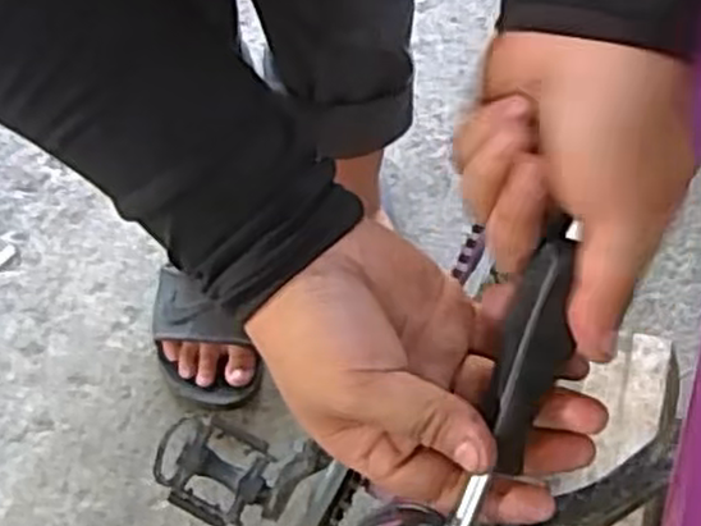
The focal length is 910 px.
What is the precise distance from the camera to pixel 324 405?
314mm

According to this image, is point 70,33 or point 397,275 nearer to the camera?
point 70,33

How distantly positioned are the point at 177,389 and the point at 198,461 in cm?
18.8

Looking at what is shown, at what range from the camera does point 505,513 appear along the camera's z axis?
0.33 metres

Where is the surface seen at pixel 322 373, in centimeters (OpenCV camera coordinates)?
(-0.9, 3.7, 30.7)

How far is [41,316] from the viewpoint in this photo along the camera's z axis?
96.2cm

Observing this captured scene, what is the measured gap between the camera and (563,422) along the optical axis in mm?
318

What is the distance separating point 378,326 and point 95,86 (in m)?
0.12

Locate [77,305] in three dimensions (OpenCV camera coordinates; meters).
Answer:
(-0.294, 0.046, 0.972)

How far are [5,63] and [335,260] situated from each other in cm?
12.7

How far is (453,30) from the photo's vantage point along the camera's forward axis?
1.19m

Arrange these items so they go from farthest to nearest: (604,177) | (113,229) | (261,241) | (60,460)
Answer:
(113,229), (60,460), (261,241), (604,177)

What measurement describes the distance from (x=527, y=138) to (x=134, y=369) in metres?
0.71

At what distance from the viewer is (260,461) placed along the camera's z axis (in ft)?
2.40

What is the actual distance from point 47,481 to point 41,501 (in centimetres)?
1.9

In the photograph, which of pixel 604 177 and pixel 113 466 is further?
pixel 113 466

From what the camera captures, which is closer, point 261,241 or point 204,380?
point 261,241

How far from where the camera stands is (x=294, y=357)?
314 mm

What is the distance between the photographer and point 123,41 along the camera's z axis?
295 millimetres

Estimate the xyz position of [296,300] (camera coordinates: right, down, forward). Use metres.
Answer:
(-0.019, 0.013, 0.314)

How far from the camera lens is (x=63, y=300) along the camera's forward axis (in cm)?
97.4

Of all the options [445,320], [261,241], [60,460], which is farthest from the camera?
[60,460]

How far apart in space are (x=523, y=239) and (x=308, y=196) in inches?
3.05
